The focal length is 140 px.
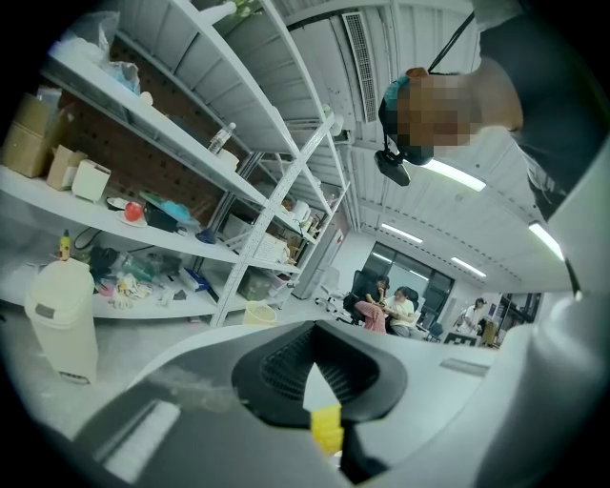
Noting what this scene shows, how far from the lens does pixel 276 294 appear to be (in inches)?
58.26

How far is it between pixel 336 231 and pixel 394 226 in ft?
8.01

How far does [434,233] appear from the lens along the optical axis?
294.3 centimetres

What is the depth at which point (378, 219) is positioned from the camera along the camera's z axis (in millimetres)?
4275

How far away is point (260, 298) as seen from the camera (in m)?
1.33

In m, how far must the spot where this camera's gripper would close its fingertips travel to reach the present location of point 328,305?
2.93

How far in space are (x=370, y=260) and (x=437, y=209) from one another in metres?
3.00

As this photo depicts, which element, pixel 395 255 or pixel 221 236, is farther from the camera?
pixel 395 255

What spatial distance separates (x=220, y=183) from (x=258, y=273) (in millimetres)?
881

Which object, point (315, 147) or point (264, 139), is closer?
point (264, 139)

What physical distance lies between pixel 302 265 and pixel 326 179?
1218mm

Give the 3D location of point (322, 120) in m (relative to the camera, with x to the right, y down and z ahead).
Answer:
(0.100, -1.014, 0.917)

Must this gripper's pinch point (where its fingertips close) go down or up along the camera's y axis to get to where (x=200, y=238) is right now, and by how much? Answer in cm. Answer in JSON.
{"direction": "up", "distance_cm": 10.9}

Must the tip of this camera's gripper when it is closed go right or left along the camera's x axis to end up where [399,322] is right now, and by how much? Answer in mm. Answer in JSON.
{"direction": "right", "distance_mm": 1283}

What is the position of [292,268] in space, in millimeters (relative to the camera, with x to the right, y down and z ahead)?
(-199, 225, 1591)

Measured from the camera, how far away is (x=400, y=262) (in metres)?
4.74

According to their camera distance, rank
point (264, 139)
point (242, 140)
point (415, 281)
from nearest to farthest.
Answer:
point (264, 139)
point (242, 140)
point (415, 281)

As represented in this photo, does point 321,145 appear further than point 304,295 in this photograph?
No

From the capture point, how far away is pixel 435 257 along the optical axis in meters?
4.22

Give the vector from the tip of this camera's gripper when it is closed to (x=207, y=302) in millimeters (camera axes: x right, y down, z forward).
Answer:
(-739, 334, 754)

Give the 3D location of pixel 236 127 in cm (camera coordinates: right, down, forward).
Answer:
(-55.3, -91.9, 83.0)

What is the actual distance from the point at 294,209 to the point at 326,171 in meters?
0.71

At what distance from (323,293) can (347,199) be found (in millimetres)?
2363

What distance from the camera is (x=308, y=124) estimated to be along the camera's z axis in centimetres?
109.0

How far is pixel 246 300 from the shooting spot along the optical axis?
1.19 meters

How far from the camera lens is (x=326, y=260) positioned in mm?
2760

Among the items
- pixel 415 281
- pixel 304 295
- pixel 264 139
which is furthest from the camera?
pixel 415 281
